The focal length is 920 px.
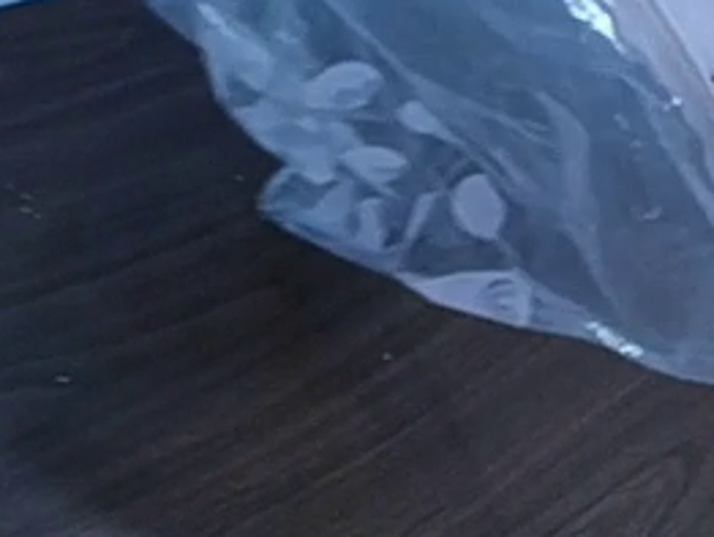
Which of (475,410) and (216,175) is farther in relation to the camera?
(216,175)

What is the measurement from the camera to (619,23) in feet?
0.621

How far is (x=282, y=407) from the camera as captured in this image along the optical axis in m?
0.396

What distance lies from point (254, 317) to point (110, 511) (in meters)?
0.118

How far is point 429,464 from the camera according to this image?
399 mm

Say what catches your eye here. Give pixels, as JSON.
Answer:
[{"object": "bag", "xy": [472, 115]}]

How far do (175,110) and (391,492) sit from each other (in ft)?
0.773

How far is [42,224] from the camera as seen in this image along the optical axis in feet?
1.359

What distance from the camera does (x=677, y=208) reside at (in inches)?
8.67

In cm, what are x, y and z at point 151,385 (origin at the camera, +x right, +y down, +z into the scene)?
(-8.7, 5.0, 38.3)

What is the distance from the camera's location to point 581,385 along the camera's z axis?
452 mm

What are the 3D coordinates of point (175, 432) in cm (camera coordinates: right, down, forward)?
(-7.5, 6.8, 37.4)

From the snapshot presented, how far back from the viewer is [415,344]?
438 mm

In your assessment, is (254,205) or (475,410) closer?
(475,410)

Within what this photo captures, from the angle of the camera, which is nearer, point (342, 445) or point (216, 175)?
point (342, 445)

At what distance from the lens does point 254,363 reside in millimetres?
405

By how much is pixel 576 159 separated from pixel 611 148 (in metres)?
0.012

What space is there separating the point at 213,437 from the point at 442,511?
0.102m
